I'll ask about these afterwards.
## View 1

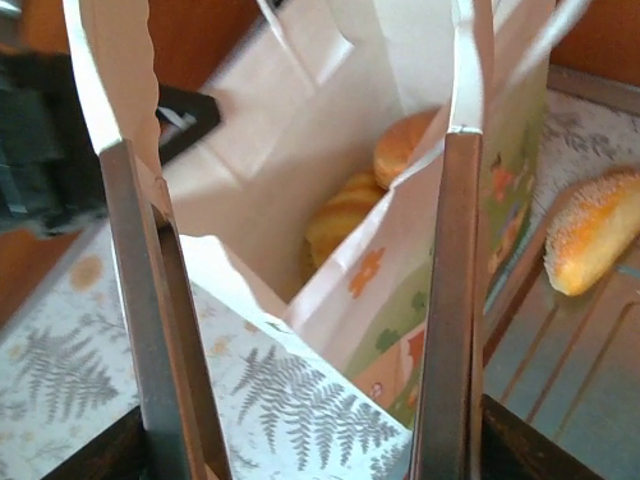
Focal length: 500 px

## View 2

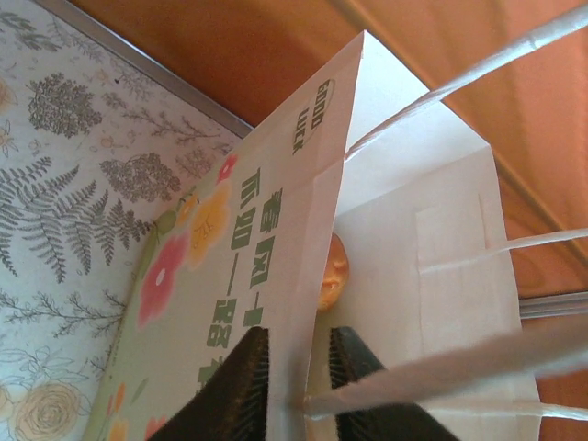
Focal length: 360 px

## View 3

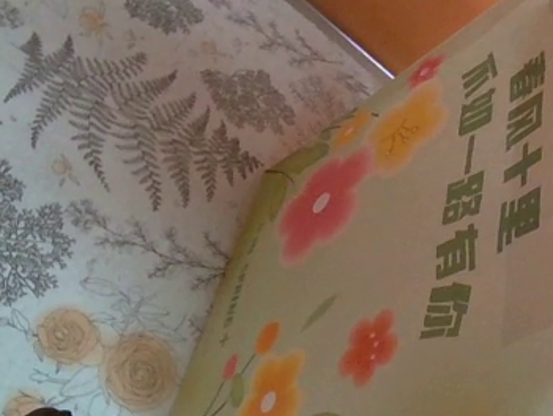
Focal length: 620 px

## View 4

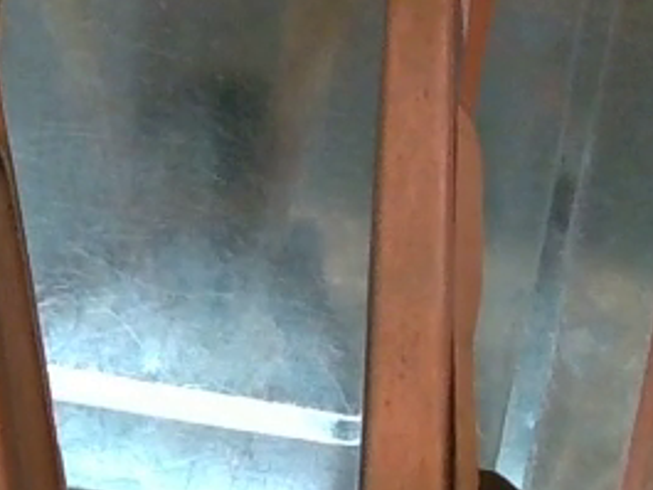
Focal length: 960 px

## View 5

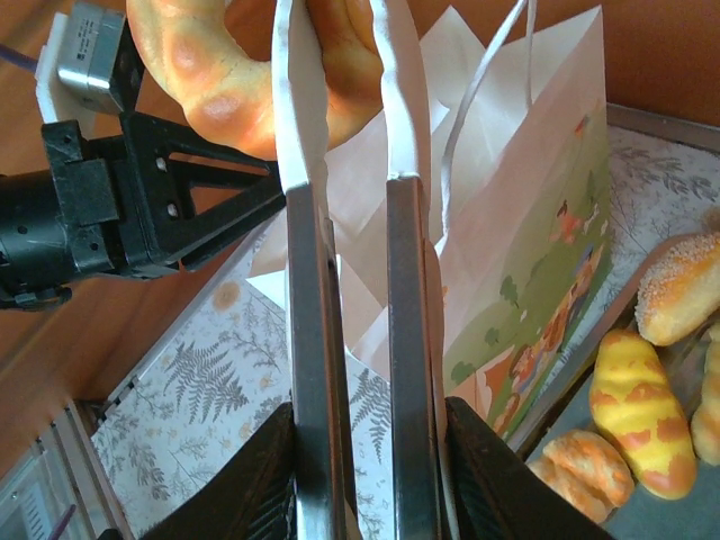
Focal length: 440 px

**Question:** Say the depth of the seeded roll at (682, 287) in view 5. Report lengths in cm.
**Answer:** 33.0 cm

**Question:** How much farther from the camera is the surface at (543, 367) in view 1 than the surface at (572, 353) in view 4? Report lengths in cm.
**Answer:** 21.1 cm

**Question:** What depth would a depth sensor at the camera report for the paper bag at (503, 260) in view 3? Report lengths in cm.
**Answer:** 17.6 cm

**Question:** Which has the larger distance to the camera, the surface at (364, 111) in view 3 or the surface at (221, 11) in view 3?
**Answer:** the surface at (221, 11) in view 3

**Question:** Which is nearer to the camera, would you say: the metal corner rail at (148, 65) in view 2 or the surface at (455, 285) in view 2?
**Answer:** the surface at (455, 285) in view 2

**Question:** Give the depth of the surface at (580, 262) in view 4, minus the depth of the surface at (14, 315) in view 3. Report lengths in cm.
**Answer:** -12.1 cm

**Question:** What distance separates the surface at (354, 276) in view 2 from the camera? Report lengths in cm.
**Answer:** 25.0 cm

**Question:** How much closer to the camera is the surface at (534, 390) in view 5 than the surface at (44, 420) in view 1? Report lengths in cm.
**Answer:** 14.1 cm

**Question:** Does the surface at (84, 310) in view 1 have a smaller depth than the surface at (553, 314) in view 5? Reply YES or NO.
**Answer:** NO

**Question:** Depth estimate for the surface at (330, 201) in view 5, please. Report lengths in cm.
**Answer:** 26.6 cm

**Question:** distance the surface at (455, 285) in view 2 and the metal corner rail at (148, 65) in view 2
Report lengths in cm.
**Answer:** 38.2 cm

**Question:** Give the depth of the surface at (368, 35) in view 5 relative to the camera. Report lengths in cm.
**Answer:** 12.2 cm

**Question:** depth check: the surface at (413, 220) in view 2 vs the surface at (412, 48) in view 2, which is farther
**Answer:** the surface at (412, 48) in view 2

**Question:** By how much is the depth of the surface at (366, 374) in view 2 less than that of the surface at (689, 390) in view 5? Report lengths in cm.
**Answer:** 28.1 cm

